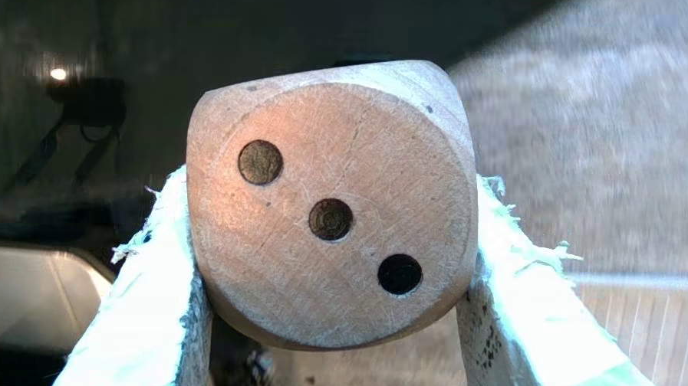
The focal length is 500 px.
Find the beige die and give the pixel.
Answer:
(331, 204)

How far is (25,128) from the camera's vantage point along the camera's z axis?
616 mm

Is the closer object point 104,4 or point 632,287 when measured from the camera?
point 104,4

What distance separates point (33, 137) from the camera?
61.9 centimetres

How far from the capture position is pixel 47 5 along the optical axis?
1.927 feet

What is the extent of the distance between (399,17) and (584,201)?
0.32m

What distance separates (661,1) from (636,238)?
27.4 cm

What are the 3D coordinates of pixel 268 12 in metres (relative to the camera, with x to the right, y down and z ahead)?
(-0.094, -0.218, 0.591)

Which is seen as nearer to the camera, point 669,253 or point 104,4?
point 104,4

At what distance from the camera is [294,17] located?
59.2cm

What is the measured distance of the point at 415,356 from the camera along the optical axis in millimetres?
674

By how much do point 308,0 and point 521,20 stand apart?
0.811 feet

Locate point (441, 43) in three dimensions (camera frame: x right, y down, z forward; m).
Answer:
(0.111, -0.176, 0.599)

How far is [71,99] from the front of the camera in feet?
2.00

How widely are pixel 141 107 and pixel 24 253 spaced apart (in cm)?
28.3

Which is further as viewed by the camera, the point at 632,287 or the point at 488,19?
the point at 632,287

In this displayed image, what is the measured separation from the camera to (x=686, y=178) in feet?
2.06

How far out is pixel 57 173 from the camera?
0.63m
